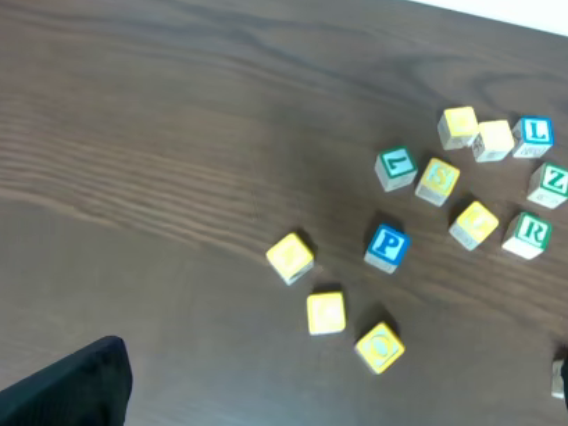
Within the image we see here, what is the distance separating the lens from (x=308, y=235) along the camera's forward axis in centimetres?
43.3

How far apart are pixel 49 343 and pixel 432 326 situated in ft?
1.101

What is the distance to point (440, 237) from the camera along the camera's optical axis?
42.2 centimetres

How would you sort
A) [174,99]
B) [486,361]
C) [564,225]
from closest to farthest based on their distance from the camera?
[486,361] → [564,225] → [174,99]

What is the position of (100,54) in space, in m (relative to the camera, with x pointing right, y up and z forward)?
(-0.199, 0.175, 0.523)

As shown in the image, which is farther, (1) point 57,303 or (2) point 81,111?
(2) point 81,111

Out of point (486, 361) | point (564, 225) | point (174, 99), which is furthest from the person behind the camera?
point (174, 99)

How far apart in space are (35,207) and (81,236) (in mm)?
57

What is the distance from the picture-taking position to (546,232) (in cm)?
38.5

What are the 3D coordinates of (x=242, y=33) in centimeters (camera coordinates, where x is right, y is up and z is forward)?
(-4.6, 20.5, 52.1)

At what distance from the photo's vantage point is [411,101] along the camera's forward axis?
47.5 cm

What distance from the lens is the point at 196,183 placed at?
46.0 centimetres

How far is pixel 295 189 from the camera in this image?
17.74 inches

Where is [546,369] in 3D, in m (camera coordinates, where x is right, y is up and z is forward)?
(0.233, -0.140, 0.374)

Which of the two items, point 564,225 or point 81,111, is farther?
point 81,111

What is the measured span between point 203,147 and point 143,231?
10.1 centimetres

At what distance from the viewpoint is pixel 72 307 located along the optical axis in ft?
1.405

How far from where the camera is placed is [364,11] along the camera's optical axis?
52.1 centimetres

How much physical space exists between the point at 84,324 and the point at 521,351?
0.389m

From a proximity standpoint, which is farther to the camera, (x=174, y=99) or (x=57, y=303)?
(x=174, y=99)

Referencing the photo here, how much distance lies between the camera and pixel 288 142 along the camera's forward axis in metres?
0.469

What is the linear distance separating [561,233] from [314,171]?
0.254m

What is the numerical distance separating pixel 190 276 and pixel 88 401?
0.344 metres
